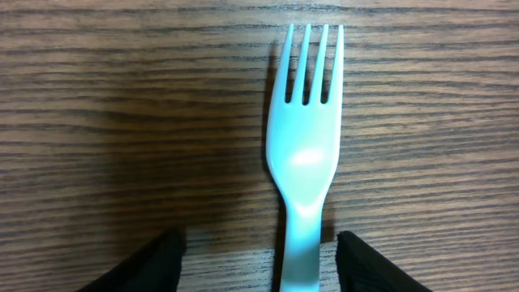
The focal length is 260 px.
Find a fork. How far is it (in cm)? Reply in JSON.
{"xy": [303, 126], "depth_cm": 8.6}
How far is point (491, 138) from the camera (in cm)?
10.0
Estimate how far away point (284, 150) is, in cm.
8.6
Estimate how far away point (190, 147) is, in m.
0.091
